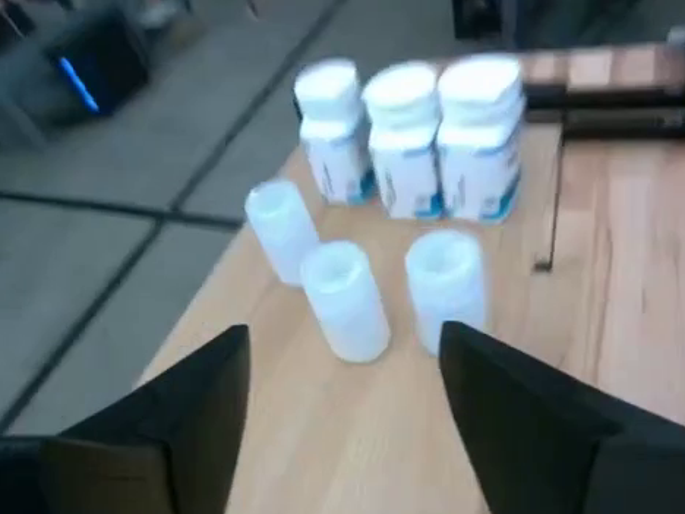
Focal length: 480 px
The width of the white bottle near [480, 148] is 4.2 centimetres.
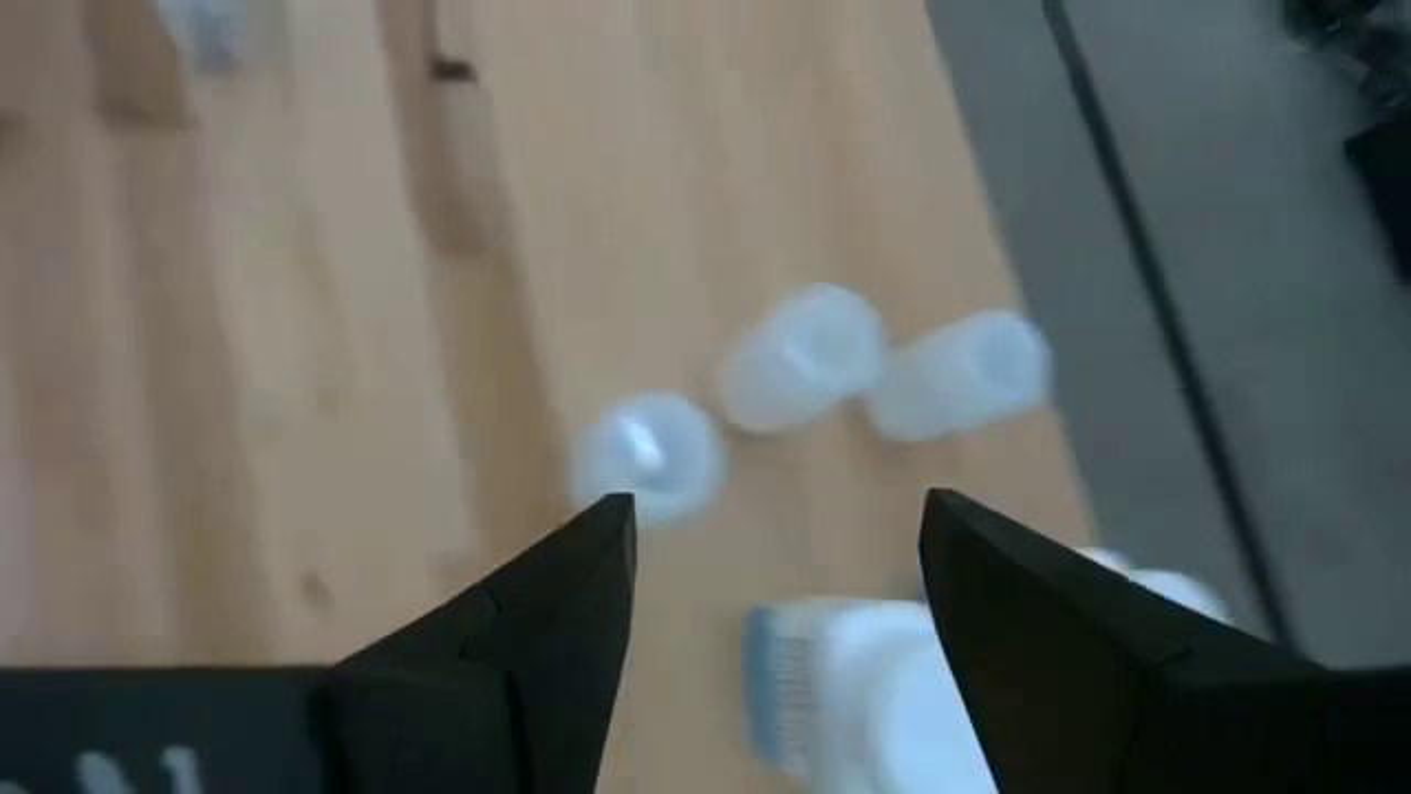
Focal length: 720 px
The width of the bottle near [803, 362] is 3.1 centimetres.
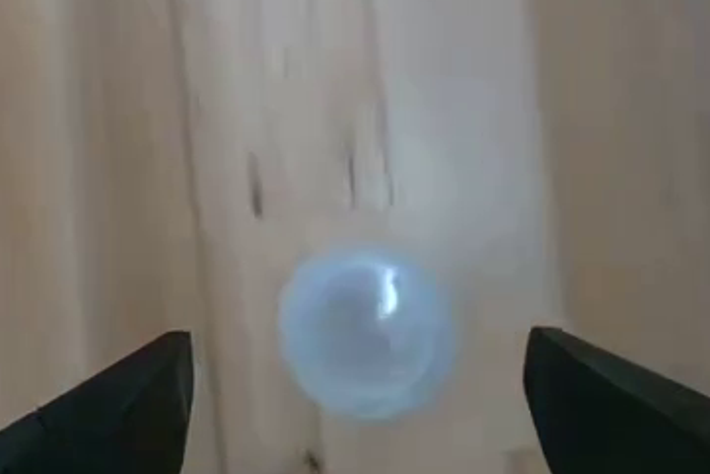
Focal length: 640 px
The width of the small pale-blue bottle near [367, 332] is 4.8 centimetres.
